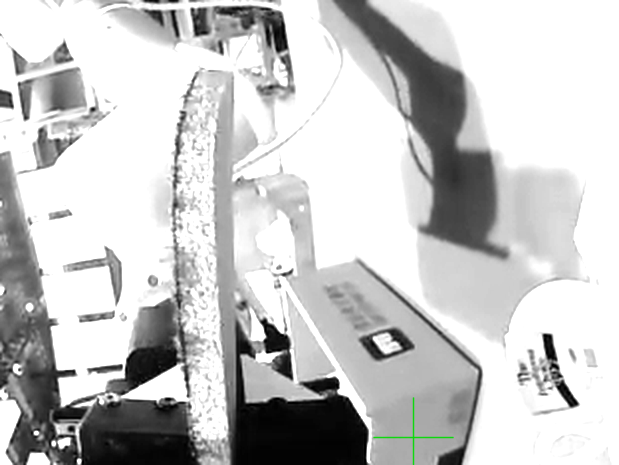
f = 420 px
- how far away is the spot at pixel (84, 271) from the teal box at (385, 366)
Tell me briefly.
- Around 6.84 m.
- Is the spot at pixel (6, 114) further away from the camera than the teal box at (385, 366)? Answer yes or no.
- yes
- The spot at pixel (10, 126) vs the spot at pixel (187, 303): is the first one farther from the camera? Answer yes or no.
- yes
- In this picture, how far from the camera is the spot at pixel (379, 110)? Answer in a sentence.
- It's about 0.55 m away.
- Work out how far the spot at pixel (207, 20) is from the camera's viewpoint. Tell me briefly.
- Maybe 1.97 m.
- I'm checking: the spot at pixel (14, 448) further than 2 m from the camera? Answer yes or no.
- yes
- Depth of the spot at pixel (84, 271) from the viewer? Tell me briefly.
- Somewhere near 6.16 m.
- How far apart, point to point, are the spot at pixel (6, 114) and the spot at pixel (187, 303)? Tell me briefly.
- Estimated: 6.76 m.
